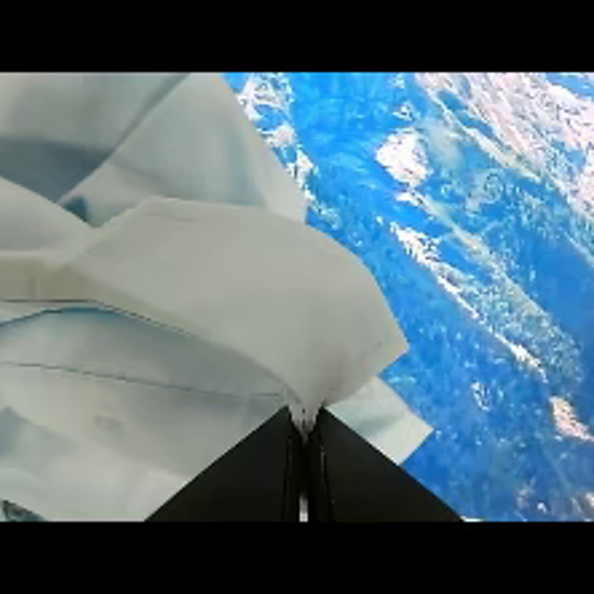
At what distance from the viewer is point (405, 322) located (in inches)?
19.67

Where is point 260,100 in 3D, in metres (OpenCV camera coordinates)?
(-0.028, -0.149, 0.475)

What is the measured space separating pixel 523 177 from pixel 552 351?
14.5cm

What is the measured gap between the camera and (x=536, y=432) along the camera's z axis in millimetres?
518

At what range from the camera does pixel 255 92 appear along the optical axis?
18.65 inches

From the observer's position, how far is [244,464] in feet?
0.399

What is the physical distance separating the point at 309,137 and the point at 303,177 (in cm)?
3.1

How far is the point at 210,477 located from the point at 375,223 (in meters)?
0.399

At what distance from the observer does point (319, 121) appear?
0.484 meters

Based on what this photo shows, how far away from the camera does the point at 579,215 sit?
0.526 meters

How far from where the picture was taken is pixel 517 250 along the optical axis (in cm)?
51.6

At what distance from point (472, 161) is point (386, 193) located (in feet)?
0.246

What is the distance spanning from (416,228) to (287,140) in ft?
0.404

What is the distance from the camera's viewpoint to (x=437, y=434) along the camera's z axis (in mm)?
503

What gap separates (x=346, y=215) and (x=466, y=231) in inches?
3.95

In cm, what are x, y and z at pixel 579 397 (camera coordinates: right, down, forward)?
(23.5, 8.4, 52.5)

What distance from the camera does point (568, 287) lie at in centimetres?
52.4

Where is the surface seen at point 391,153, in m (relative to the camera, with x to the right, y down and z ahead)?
(0.074, -0.112, 0.494)
